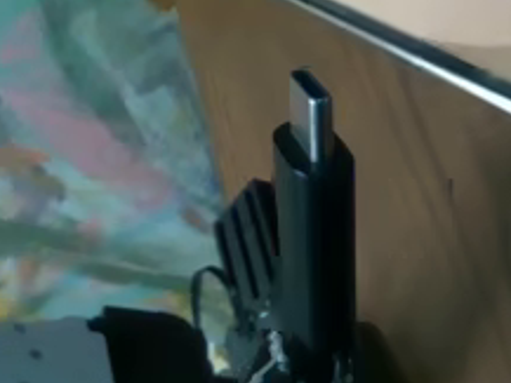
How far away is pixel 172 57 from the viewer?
0.961m

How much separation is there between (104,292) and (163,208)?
205 mm

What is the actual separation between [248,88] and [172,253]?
1.877 ft

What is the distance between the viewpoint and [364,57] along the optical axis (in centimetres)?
56.9

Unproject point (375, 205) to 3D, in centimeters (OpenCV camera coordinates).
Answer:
(8.2, 0.9, 51.5)

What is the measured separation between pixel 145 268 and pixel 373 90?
0.760 metres

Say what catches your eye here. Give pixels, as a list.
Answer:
- thin black charger cable [310,210]

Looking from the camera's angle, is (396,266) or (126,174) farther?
(126,174)

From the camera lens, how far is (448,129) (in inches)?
18.81

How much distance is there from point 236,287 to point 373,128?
154 mm

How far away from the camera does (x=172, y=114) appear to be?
102.9 centimetres

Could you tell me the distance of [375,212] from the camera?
51.3 cm

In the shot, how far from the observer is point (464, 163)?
0.460 m

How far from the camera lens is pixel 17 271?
46.87 inches

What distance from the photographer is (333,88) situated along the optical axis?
590 millimetres

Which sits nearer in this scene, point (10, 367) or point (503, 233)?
point (10, 367)

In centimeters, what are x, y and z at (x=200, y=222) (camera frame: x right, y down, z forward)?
(-8.0, 4.4, 118.7)

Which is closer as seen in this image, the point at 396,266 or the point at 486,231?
the point at 486,231
